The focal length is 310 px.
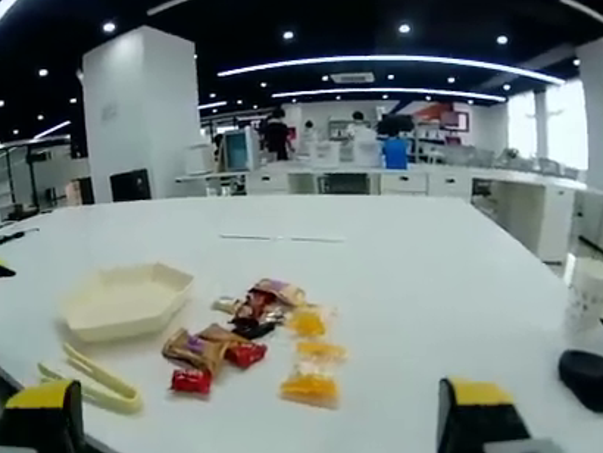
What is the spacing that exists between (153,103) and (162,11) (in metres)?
1.142

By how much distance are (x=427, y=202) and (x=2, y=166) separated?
22.886ft

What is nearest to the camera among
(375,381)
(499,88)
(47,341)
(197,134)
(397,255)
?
(375,381)

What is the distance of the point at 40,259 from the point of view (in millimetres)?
618

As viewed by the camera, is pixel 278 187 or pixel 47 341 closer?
pixel 47 341

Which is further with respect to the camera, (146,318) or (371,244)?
(371,244)

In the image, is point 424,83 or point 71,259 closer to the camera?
point 71,259

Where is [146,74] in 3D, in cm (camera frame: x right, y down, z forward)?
(-155.5, -164.8, 267.3)

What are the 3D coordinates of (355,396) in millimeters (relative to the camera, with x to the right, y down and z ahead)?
(52, 148, 242)

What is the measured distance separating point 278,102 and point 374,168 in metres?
3.832

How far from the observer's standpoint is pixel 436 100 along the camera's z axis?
552.6 centimetres

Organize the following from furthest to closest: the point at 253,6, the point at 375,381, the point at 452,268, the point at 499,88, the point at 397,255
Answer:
1. the point at 499,88
2. the point at 253,6
3. the point at 397,255
4. the point at 452,268
5. the point at 375,381

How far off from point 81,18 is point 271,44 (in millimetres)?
2853

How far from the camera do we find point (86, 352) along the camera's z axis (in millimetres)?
283

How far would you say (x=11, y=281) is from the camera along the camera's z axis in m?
0.468

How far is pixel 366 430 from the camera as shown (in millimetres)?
203

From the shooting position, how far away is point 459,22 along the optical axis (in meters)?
3.111

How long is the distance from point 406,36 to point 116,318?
16.325 feet

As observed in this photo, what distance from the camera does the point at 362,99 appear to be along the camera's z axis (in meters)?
5.743

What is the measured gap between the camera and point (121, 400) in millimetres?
211

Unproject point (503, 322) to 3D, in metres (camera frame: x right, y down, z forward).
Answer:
(0.267, 0.115, 0.324)

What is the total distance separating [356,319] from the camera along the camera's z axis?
367mm

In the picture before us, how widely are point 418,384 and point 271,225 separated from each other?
2.034 feet
